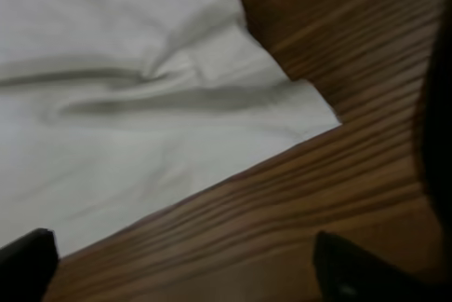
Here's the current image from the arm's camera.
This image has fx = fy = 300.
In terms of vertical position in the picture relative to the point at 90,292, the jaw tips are further up.
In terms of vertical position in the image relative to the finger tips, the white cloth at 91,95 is further up.
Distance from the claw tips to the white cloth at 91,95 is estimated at 0.144 m.
